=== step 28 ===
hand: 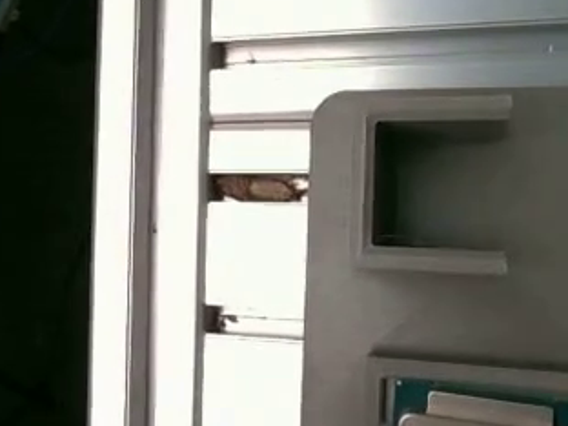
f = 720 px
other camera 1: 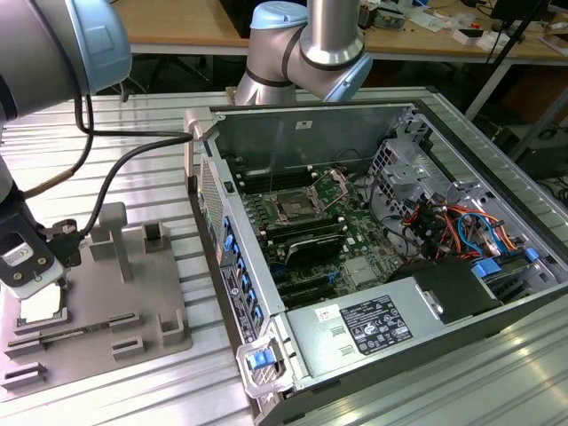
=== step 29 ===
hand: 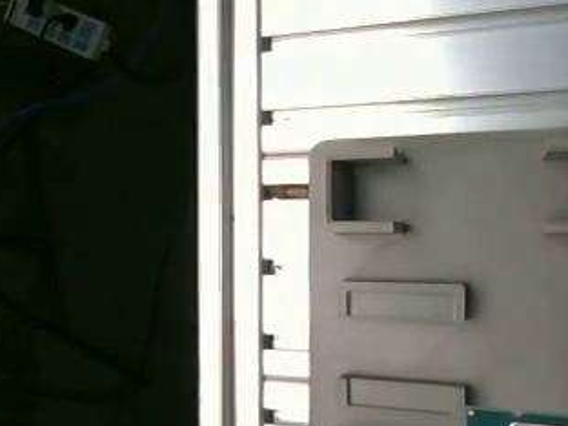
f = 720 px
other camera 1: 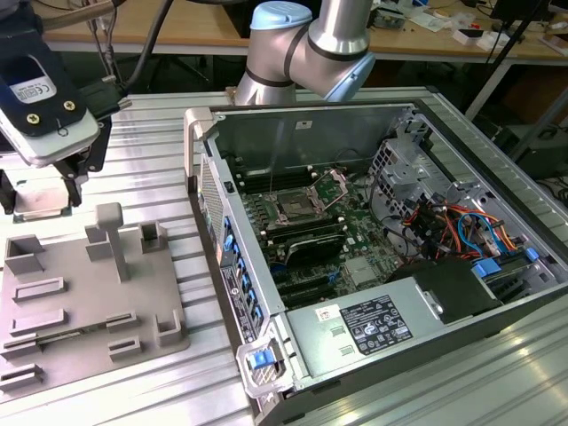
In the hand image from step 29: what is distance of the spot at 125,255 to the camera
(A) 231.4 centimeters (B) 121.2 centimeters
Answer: B
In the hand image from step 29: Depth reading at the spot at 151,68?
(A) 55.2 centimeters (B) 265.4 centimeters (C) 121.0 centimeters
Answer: C
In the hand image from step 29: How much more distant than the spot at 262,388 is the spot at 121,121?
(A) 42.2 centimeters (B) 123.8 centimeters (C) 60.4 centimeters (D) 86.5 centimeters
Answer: D
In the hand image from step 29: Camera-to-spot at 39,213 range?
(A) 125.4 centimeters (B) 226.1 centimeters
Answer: A
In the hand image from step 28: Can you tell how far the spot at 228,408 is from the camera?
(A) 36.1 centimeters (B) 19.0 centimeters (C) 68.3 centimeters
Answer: B
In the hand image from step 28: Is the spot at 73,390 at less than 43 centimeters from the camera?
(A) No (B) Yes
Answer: A
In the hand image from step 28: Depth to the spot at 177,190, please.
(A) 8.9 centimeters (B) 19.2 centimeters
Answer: B
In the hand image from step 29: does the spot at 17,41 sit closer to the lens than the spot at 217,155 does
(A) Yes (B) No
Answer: B
